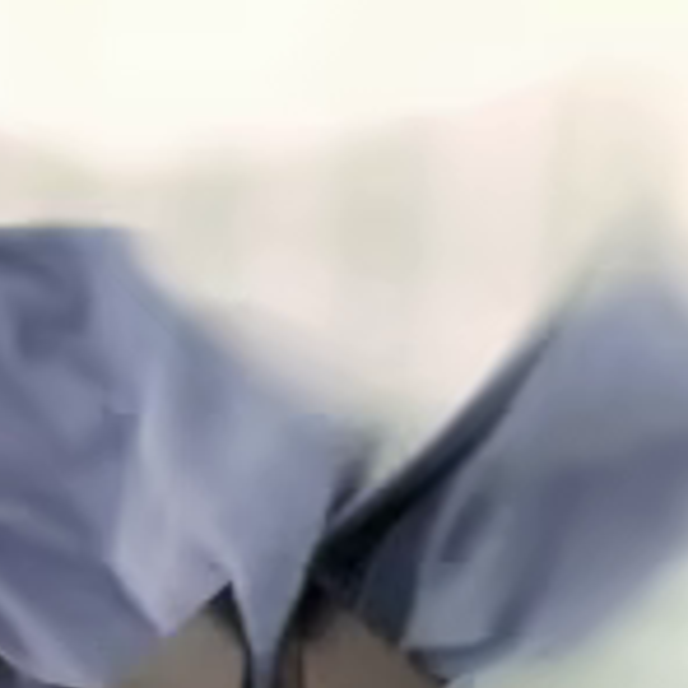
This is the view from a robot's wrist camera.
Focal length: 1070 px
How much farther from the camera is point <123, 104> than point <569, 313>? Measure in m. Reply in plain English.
0.09 m.

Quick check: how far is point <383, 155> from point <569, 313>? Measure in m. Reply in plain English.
0.09 m

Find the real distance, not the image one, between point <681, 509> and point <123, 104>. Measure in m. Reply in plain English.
approx 0.28 m

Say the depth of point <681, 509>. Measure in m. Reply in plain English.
Approximately 0.35 m.

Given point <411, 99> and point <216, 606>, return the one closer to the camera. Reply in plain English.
Point <216, 606> is closest.

